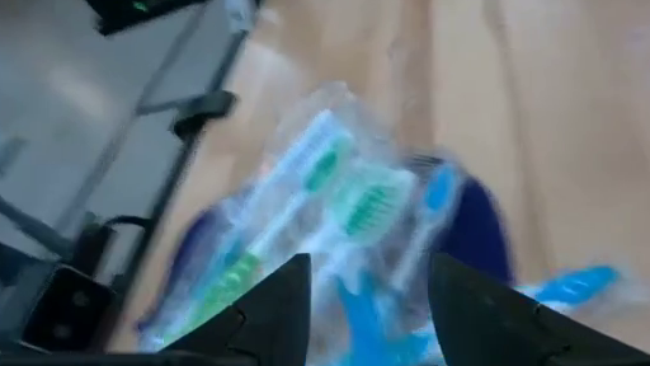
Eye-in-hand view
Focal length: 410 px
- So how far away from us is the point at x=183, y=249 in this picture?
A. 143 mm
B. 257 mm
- B.
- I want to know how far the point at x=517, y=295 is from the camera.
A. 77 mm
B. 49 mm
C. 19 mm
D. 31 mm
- A.
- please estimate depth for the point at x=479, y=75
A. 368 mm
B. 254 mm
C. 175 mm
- B.
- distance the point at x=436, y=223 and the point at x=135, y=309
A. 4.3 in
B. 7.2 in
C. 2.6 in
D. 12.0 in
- B.
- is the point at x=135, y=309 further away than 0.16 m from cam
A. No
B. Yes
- B.
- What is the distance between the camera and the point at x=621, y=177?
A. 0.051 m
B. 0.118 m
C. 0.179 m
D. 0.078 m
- C.
